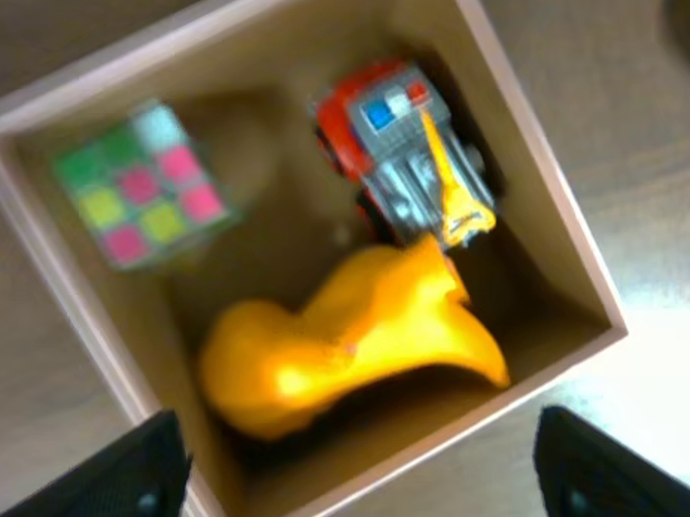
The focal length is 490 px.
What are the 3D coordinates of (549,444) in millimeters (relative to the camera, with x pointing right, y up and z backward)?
(38, -35, -88)

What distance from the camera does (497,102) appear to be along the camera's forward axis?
0.195 m

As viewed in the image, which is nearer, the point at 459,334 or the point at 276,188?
the point at 459,334

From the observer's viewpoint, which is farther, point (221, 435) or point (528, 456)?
point (528, 456)

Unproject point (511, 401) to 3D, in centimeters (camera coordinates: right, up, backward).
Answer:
(6.7, -5.7, -19.1)

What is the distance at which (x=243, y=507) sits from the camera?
0.219 m

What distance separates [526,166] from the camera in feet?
0.650

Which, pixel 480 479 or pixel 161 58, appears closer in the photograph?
pixel 161 58

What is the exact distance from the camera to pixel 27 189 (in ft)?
0.595

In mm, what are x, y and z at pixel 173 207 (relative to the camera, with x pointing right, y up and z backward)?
(-77, 23, -221)

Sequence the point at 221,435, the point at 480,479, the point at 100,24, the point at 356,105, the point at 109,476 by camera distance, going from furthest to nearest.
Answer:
the point at 480,479 → the point at 100,24 → the point at 221,435 → the point at 356,105 → the point at 109,476

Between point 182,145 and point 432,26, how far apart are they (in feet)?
0.408

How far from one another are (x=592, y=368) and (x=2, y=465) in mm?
354

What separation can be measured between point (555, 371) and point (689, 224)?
0.612 ft

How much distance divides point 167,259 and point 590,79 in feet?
0.907

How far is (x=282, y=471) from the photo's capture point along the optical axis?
0.241 m

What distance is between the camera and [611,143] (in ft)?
0.969

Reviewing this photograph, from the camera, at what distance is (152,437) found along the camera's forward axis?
0.083 m

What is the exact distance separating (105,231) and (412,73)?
0.153 m

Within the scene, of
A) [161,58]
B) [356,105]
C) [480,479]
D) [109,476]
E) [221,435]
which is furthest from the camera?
[480,479]

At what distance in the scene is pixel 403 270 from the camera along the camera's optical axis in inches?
8.12

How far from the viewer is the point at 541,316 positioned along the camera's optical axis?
0.258 m

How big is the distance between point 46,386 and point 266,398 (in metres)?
0.144
